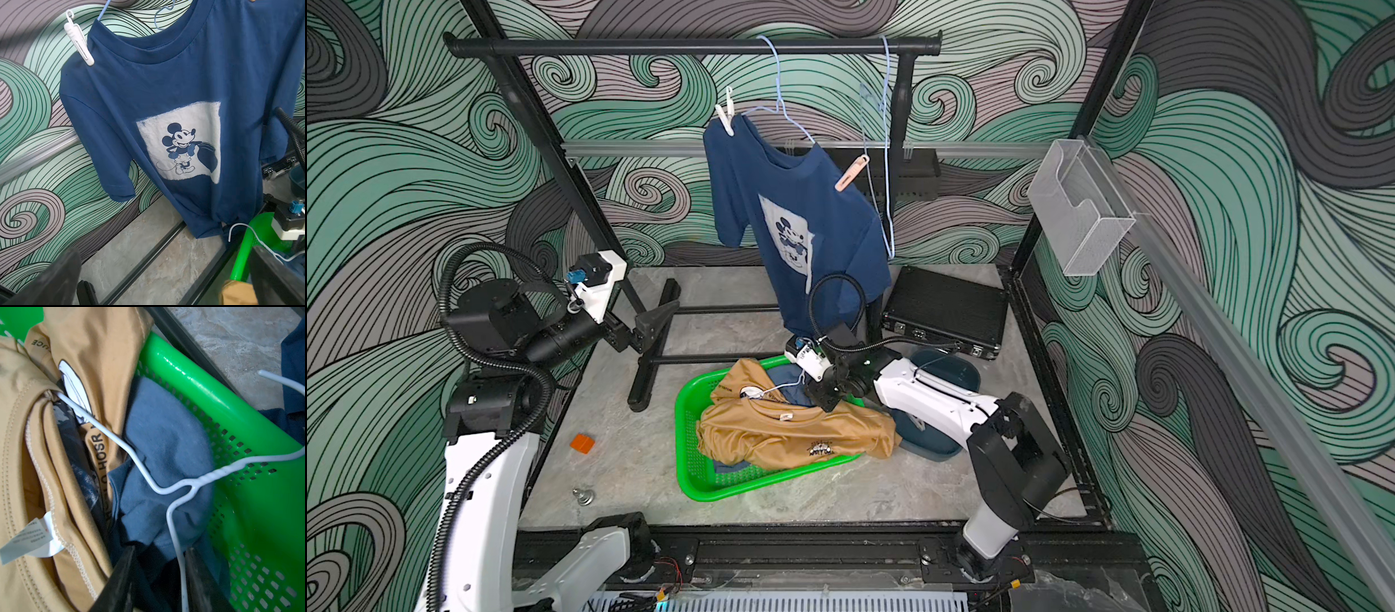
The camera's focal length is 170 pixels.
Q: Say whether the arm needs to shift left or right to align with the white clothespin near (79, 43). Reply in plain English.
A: Relative to the end effector, the white clothespin near (79, 43) falls on the left.
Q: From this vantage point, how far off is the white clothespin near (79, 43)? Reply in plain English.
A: Measured from the camera, the white clothespin near (79, 43) is 27.8cm away.
